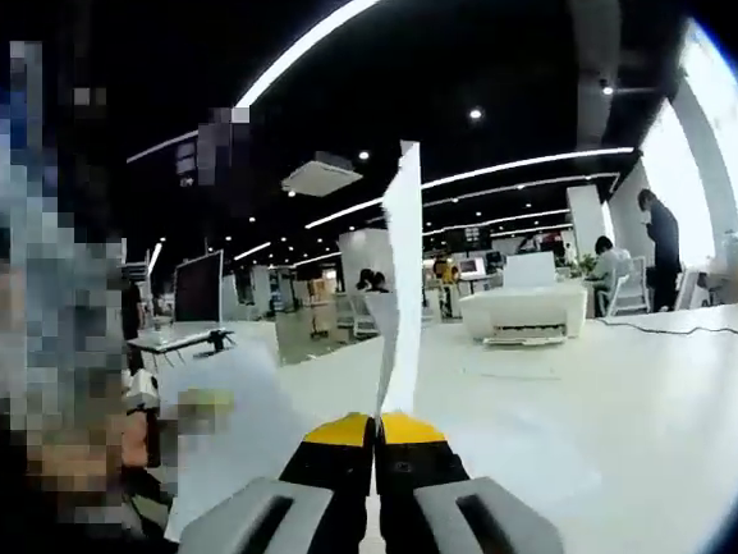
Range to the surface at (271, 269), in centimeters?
Measured from the camera, the surface at (271, 269) is 531.1 centimeters away.
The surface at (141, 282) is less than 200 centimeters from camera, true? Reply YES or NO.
NO
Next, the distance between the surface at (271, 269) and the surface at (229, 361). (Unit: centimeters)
A string stretched from the surface at (271, 269) to the surface at (229, 361) would measure 527.3 centimeters.
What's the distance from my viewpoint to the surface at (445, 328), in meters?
The surface at (445, 328) is at a depth of 1.122 meters.
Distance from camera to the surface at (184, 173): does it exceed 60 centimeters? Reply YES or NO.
YES
